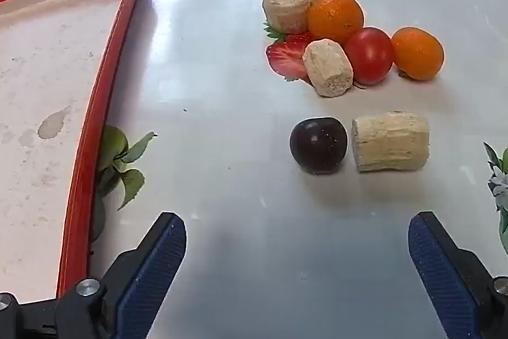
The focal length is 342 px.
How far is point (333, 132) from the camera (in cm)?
16.0
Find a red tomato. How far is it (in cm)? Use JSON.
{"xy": [368, 55], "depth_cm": 19.2}
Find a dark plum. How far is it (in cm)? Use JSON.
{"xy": [318, 145], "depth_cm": 15.8}
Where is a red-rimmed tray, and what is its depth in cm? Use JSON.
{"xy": [106, 71], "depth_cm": 17.6}
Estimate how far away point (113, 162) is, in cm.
16.8
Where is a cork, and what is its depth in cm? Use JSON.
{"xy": [389, 141], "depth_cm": 16.1}
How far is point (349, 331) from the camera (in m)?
0.128
